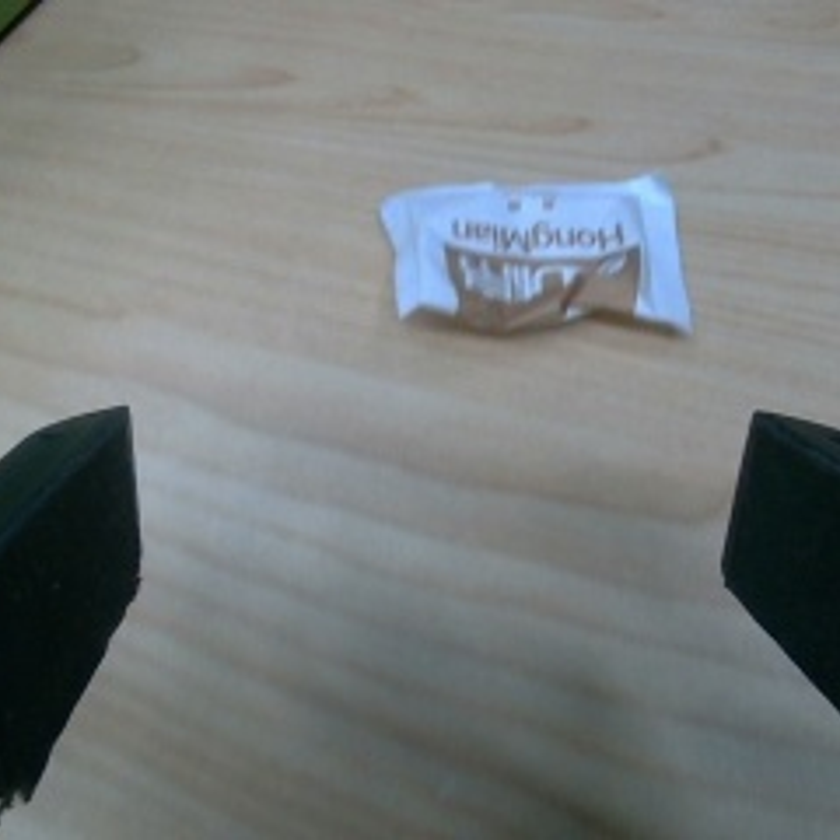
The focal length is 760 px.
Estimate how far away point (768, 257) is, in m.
0.168
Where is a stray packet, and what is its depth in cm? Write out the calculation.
Position in the image: (533, 253)
Endpoints: (392, 266), (679, 254)
Apparent span = sqrt((679 - 392)^2 + (266 - 254)^2) = 287 px
Physical span ≈ 6.2 cm
Distance from the camera = focal length * physical span / apparent span = 760 * 6.2 / 287 = 16.4 cm
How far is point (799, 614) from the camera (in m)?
0.083
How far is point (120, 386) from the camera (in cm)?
15.9
